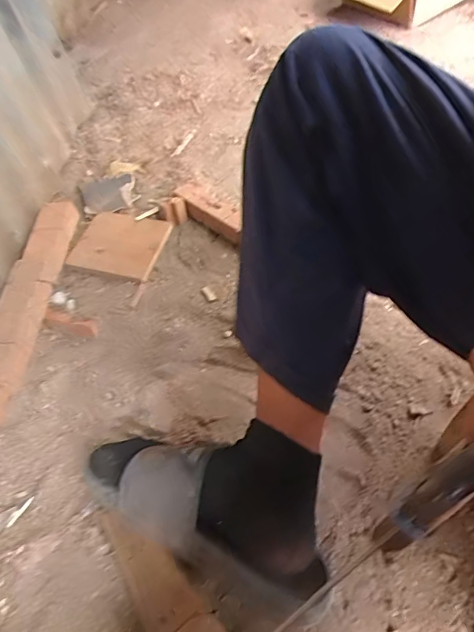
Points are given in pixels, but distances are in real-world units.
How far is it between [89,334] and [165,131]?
490 mm

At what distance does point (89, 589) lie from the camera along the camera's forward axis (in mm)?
465

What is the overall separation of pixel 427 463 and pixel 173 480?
10.84 inches

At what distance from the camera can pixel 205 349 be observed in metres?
0.63

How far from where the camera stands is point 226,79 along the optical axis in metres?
1.05

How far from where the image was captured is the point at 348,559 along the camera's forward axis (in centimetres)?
45.1

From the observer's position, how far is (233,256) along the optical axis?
73.3cm

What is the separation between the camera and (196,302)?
68.6 cm

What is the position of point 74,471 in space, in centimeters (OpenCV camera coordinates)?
(-19.0, 18.3, 53.6)

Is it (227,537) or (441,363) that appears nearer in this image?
(227,537)

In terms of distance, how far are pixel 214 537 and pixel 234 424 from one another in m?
0.16

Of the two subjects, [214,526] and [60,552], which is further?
[60,552]

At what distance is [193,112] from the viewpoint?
38.67 inches

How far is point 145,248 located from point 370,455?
18.27 inches

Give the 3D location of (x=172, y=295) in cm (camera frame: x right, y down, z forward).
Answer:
(-9.7, -3.2, 69.3)

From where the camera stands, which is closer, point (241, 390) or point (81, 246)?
point (241, 390)

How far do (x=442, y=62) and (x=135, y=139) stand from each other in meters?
0.69

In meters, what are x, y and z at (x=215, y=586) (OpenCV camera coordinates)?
(-0.022, 0.269, 0.456)

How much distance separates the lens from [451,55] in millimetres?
1012

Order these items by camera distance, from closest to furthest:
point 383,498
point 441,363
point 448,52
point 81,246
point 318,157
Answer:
1. point 318,157
2. point 383,498
3. point 441,363
4. point 81,246
5. point 448,52

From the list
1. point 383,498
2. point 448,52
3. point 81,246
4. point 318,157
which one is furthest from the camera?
point 448,52

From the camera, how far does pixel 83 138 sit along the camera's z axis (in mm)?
918

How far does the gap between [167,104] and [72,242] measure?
0.43 metres
